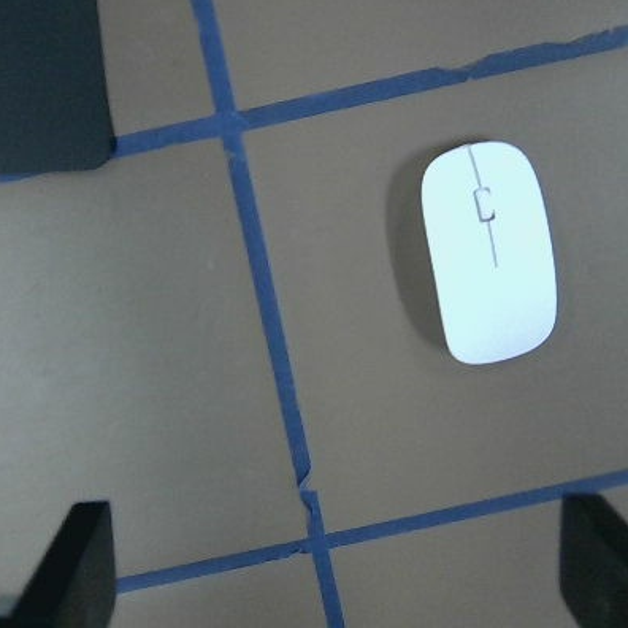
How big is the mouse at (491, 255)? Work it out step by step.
True size ≈ 11.2 cm
Opposite edges: (472, 143), (509, 357)
Size in pixels = √((509 - 472)² + (357 - 143)²) = 217 px
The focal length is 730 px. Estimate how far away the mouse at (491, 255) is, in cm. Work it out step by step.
Depth = focal length × true size / size in pixels = 730 × 11.2 / 217 = 37.7 cm
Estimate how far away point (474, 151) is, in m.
0.350
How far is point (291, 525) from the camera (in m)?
0.414
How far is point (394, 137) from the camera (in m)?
0.359
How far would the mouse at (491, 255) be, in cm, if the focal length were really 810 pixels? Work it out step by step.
Depth = focal length × true size / size in pixels = 810 × 11.2 / 217 = 41.8 cm
